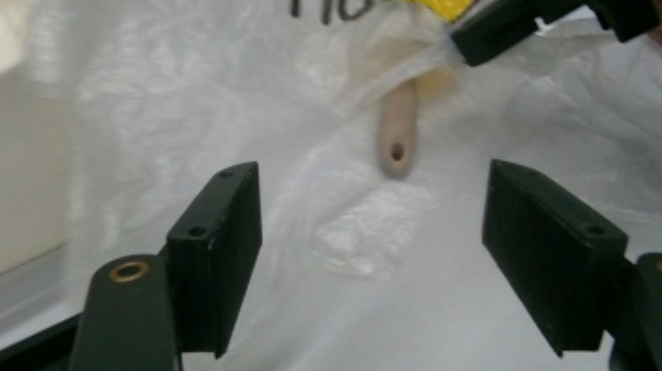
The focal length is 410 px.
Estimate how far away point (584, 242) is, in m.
0.068
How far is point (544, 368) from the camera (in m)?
0.168
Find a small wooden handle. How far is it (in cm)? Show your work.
Pixel: (396, 132)
Edge pixels: (379, 126), (417, 129)
Span in the image = sqrt((417 - 379)^2 + (129 - 126)^2) = 38 px
Physical span ≈ 2.3 cm
Distance = focal length * physical span / span in the image = 410 * 2.3 / 38 = 24.8 cm
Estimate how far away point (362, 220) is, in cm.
21.4
